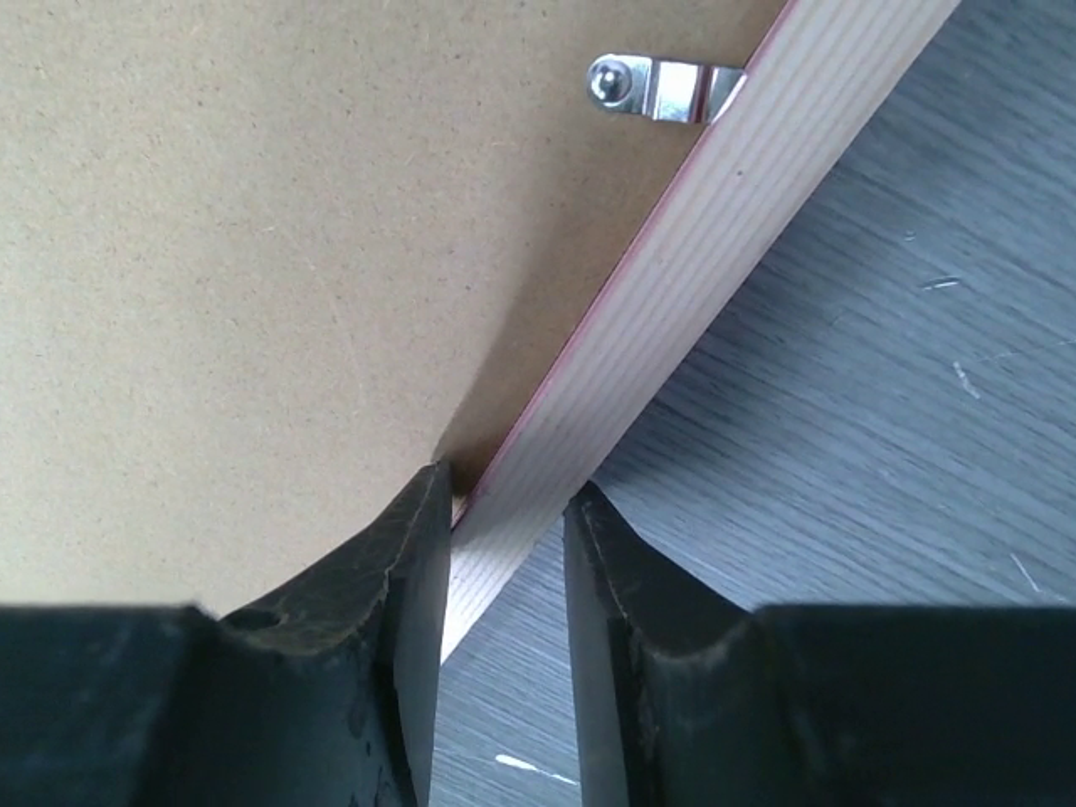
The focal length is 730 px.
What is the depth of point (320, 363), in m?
0.151
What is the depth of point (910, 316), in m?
0.120
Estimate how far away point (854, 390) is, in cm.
12.9
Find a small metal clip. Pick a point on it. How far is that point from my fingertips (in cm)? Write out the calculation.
Where the fingertips would meet: pixel (508, 488), depth ≈ 14.9 cm
Small metal clip: pixel (641, 84), depth ≈ 10.7 cm
Ahead = object depth - fingertip depth = 10.7 - 14.9 = -4.2 cm
Right of the fingertips ≈ 2.1 cm
Down from the fingertips ≈ -6.5 cm
Total distance = √(ahead² + right² + down²) = √((-4.2)² + 2.1² + (-6.5)²) = 8.0 cm
